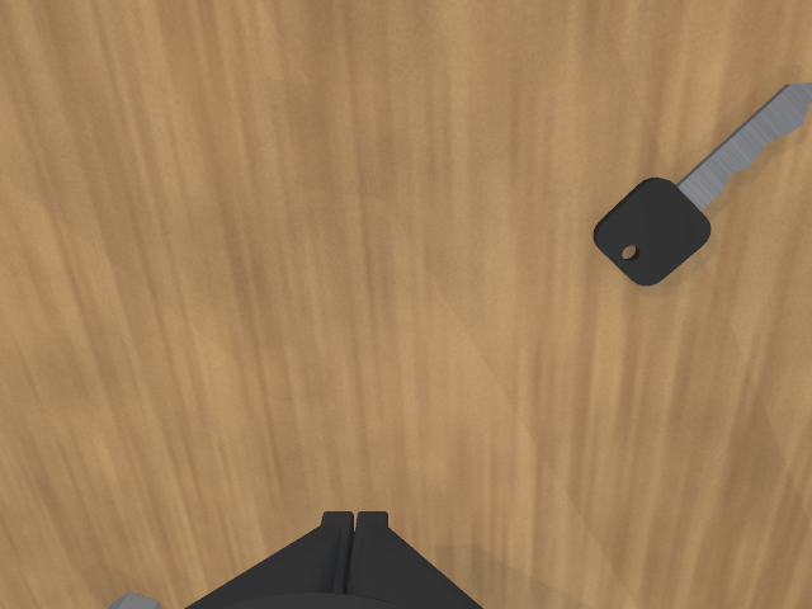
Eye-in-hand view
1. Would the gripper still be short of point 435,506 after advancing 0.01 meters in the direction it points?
Yes
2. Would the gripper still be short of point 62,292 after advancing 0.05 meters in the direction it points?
No
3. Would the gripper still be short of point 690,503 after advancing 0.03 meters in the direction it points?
No
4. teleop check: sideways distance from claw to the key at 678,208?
Right by 76 millimeters
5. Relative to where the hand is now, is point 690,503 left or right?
Right
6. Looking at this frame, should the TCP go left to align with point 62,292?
Yes
